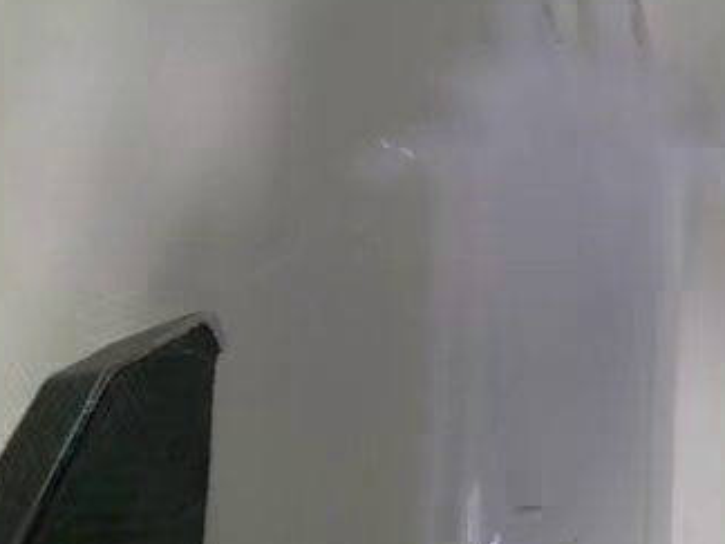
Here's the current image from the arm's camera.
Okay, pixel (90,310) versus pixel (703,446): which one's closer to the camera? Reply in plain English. Closer: pixel (703,446)
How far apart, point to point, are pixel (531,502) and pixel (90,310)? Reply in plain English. About 0.072 m, straight-line.
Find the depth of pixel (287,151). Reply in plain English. 0.136 m or so.
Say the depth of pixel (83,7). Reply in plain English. Approximately 0.144 m.
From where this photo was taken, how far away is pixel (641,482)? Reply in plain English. 0.112 m or so.
